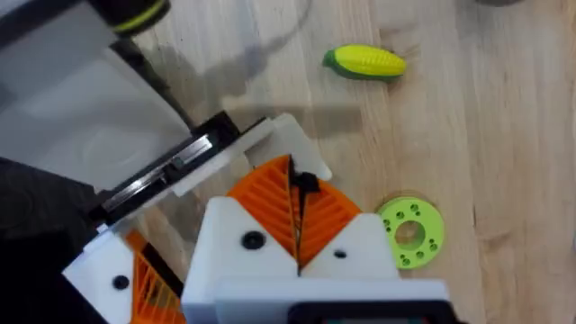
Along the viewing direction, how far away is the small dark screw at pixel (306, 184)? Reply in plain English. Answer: Approximately 18.1 centimetres.
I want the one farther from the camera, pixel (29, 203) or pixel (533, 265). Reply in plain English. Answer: That's pixel (29, 203).
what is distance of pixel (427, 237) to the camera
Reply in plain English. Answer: 39.6 centimetres.
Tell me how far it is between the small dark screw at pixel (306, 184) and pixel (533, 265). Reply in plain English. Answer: Estimated: 42.3 centimetres.
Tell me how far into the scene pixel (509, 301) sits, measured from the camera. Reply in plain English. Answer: Looks like 44.0 centimetres.
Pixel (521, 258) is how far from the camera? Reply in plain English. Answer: It's about 43.3 centimetres away.
